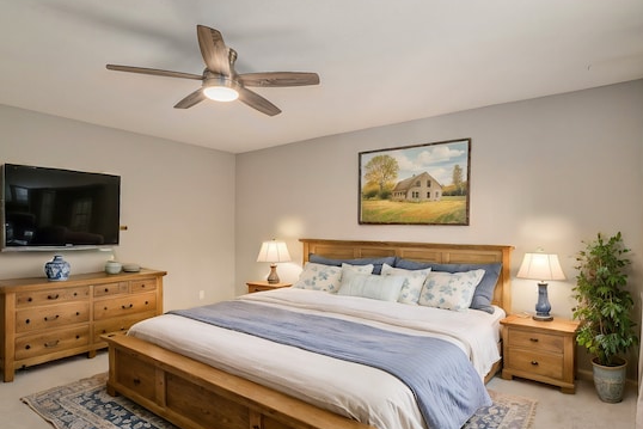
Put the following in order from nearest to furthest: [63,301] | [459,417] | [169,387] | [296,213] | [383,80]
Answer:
[459,417]
[169,387]
[383,80]
[63,301]
[296,213]

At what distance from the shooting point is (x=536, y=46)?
2.53 meters

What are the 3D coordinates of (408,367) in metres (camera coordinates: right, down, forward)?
(0.49, 0.85, 2.10)

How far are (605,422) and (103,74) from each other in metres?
4.56

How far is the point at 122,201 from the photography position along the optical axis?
4863mm

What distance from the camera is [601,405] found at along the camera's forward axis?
2.79 m

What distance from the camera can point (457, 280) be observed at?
3487mm

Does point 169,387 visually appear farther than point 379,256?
No

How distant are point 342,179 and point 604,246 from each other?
2921mm

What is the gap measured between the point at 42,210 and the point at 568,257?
203 inches

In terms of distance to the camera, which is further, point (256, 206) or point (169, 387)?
point (256, 206)

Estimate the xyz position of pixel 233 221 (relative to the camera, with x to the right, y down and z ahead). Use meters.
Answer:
(-1.39, 0.12, 6.24)

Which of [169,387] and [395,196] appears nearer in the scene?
[169,387]

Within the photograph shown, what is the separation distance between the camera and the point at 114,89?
11.4ft

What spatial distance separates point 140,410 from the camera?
2.91 metres

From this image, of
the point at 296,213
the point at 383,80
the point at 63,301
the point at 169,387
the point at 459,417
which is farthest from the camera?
the point at 296,213

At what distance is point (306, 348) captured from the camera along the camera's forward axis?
2431 millimetres

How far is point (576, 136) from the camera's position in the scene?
132 inches

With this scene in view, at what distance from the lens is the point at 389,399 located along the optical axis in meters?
1.84

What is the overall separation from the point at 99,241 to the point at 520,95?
4709 mm

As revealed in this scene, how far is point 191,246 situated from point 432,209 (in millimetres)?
3424

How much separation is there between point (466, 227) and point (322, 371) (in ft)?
8.27

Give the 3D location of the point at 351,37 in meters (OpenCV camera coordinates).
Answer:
(0.20, -1.14, 2.48)
